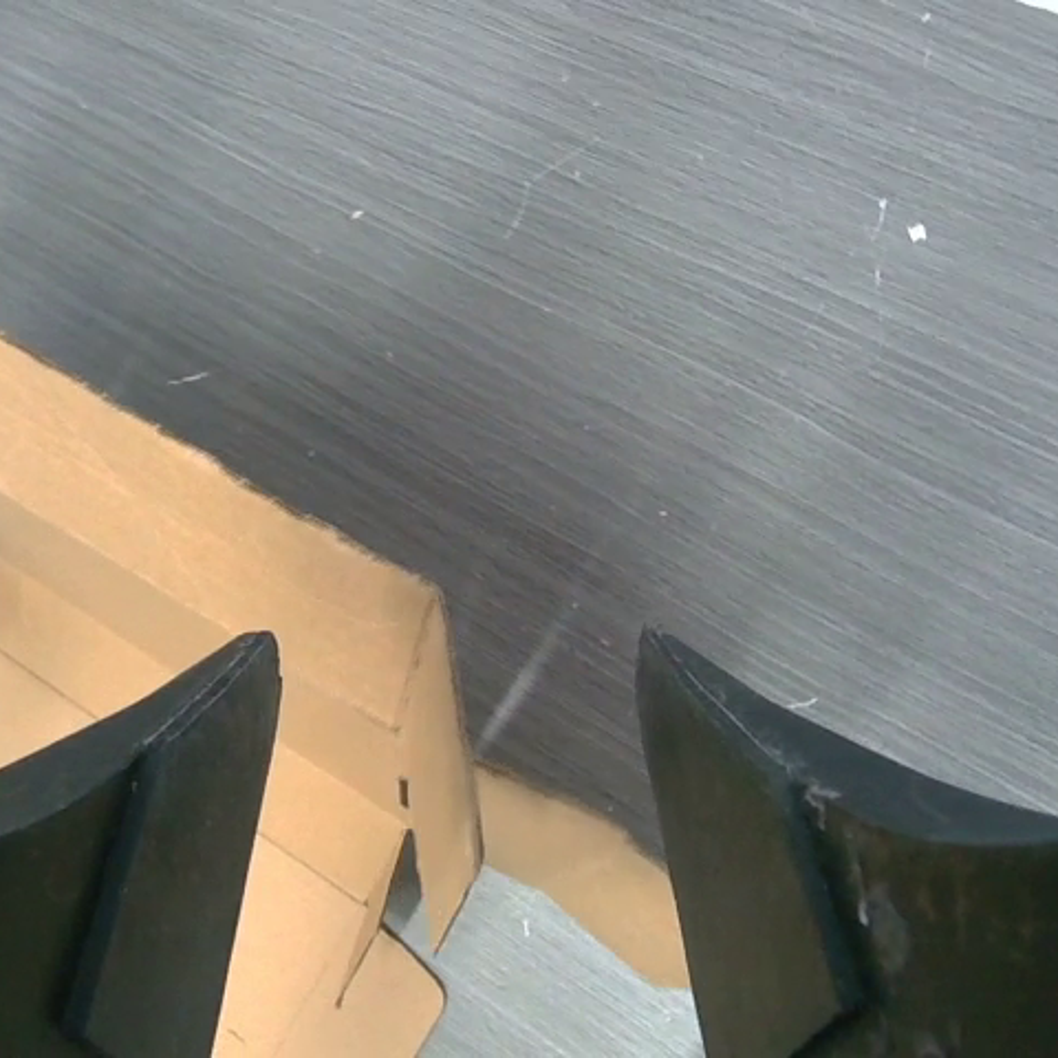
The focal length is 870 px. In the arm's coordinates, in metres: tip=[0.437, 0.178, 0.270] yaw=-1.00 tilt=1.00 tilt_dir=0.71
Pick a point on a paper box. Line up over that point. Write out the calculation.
Paper box: at (128, 560)
Going straight down, the gripper lands at: (576, 635)
Error right in the image ≈ -0.097 m
Error up in the image ≈ 0.021 m
Image right, in the arm's axes = (cos(yaw), sin(yaw)) = (cos(-1.00), sin(-1.00)) = (0.540, -0.841)
Image up, in the arm's axes = (-sin(yaw), cos(yaw)) = (0.841, 0.540)
Move = error right × image right + error up × image up = -0.097 × (0.540, -0.841) + 0.021 × (0.841, 0.540) = (-0.035, 0.093) m
Target = tip + move = (0.437, 0.178) + (-0.035, 0.093) = (0.402, 0.271) m
Distance to move = √((-0.035)² + 0.093²) = 0.099 m
Lined up before the move (within 0.02 m)? 0.099 ≥ 0.02, so no
